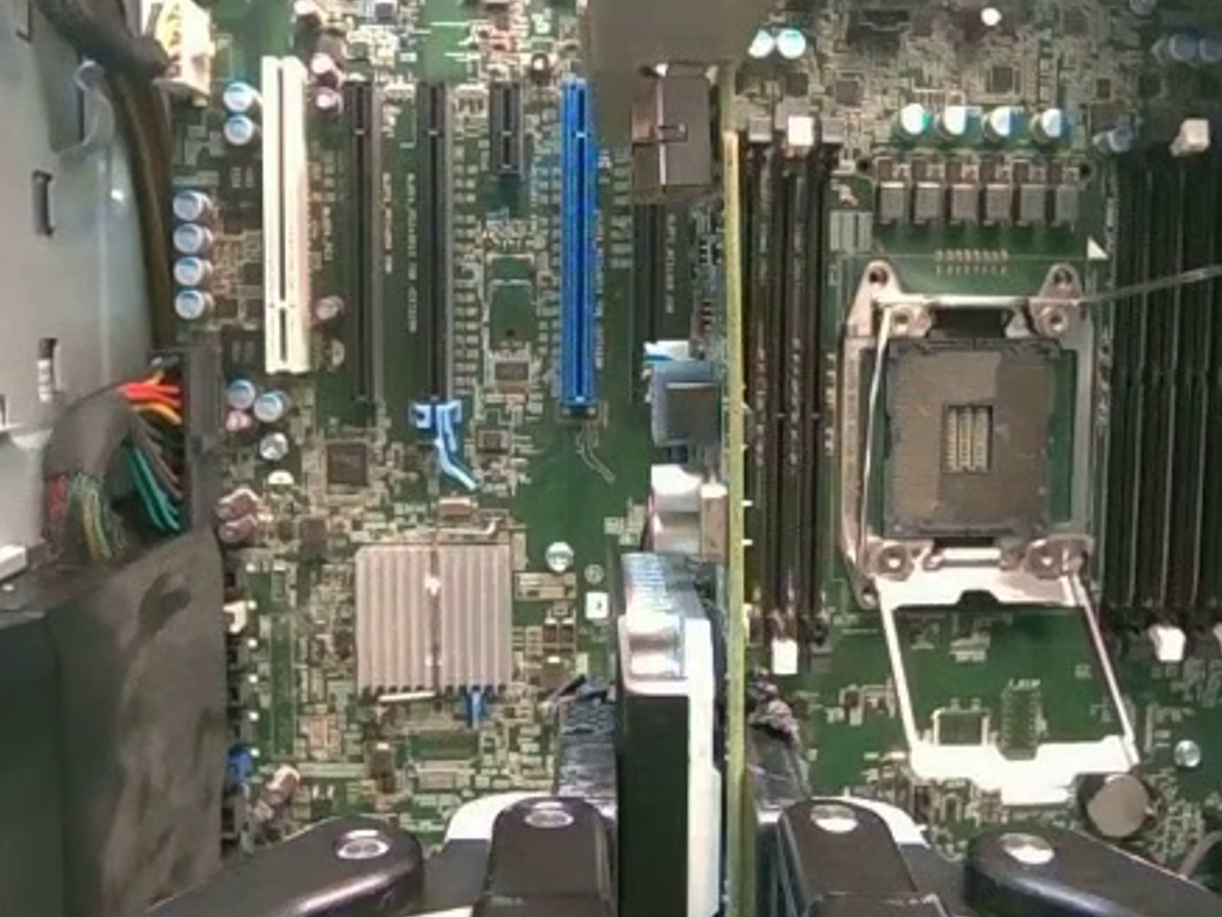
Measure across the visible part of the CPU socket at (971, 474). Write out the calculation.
True size: about 14.0 cm
Edges: (953, 295), (1004, 801)
Apparent size = sqrt((1004 - 953)^2 + (801 - 295)^2) = 509 px
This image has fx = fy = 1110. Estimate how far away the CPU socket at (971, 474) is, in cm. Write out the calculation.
Depth = focal length * true size / apparent size = 1110 * 14.0 / 509 = 30.5 cm
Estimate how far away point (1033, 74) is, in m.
0.321
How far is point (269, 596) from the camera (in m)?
0.320
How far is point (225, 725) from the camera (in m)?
0.315
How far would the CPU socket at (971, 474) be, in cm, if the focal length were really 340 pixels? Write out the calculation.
Depth = focal length * true size / apparent size = 340 * 14.0 / 509 = 9.4 cm
